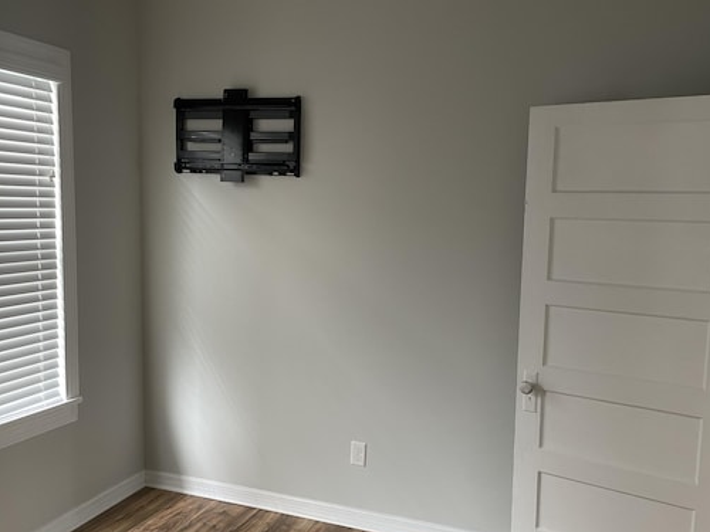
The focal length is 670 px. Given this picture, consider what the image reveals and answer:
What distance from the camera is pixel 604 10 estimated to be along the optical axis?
2767 mm

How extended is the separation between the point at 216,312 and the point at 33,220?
1006 millimetres

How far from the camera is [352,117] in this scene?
3.17m

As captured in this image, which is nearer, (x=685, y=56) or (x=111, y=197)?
(x=685, y=56)

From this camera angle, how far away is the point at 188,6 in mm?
3436

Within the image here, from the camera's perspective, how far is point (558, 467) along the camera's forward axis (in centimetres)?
276

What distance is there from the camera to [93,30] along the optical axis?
322 centimetres

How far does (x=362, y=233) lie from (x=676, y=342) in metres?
1.41

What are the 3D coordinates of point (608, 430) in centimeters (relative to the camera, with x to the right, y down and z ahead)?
(101, 66, 265)

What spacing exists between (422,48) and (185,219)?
4.89 ft

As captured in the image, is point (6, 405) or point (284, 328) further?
point (284, 328)

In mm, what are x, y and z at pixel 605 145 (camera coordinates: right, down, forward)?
(957, -459, 2603)

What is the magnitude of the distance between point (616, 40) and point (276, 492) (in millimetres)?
2642

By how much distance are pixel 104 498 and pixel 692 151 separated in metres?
3.12

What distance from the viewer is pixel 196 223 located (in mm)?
3518

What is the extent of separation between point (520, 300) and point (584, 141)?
70 centimetres

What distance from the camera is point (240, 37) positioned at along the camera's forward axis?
3.35m

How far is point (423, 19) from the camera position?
302cm

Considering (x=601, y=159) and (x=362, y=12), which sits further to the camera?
(x=362, y=12)

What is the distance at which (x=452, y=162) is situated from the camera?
9.89 ft

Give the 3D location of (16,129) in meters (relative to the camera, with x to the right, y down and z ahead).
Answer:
(-1.42, -0.57, 2.81)
